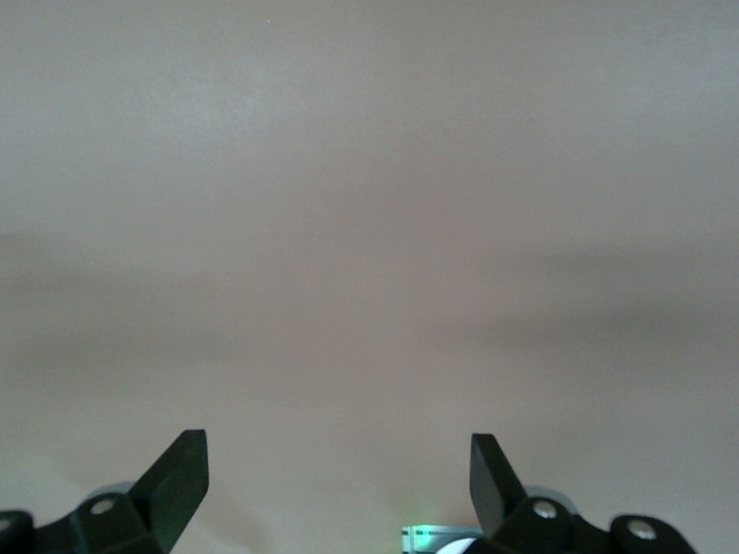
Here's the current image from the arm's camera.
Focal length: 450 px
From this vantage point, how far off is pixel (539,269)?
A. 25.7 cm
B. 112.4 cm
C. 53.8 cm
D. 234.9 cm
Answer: C
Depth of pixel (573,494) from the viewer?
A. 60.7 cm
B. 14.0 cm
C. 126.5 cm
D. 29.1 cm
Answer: A
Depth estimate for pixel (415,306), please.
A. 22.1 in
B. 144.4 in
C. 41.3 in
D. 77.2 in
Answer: A
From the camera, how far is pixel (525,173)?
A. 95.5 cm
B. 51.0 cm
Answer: B
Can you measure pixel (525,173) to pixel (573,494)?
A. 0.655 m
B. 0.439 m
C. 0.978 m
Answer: B
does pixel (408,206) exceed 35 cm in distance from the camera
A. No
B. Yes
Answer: B
